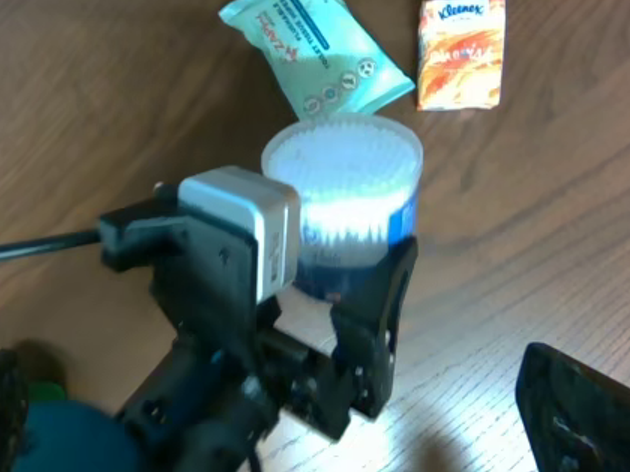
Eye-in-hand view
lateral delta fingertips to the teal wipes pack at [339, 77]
right: 5.2 cm
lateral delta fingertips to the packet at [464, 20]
right: 13.2 cm
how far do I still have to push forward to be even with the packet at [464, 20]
27.8 cm
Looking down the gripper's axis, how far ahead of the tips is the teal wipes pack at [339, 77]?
28.5 cm
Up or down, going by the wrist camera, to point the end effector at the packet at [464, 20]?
up
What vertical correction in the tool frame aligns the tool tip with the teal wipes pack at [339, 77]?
up: 1.5 cm
